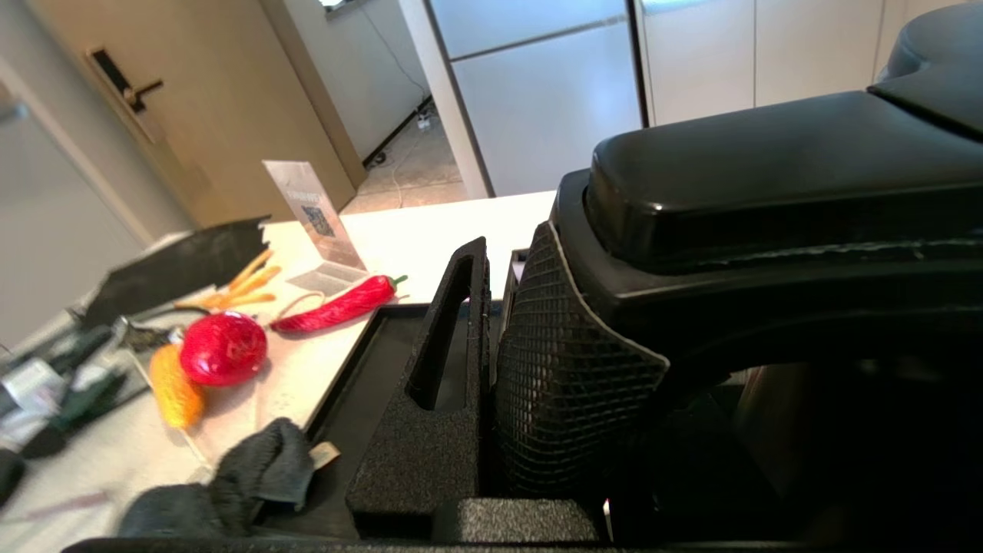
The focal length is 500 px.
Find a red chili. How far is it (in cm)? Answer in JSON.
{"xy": [373, 293], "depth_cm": 55.1}
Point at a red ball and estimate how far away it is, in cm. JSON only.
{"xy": [223, 350], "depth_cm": 48.4}
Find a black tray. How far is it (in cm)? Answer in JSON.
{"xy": [346, 417], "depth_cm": 43.9}
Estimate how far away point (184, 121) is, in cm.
214.3
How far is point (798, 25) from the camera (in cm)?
139.7
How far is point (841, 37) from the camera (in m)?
1.382
